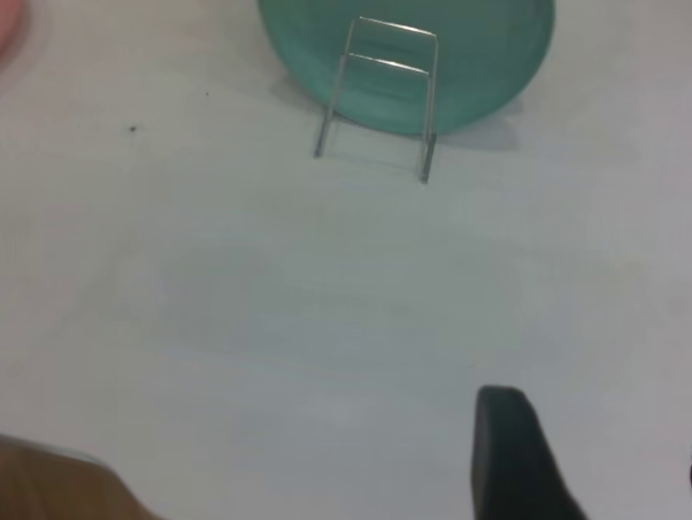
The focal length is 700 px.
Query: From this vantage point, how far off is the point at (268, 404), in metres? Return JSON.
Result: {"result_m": 0.434}
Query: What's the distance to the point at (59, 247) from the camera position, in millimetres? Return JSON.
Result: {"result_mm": 483}
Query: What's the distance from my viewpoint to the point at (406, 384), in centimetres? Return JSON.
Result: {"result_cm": 44.6}
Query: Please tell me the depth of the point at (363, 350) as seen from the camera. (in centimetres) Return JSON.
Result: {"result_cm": 45.6}
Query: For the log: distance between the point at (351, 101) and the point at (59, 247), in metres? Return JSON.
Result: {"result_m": 0.240}
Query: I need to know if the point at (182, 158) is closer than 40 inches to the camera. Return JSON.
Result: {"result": true}
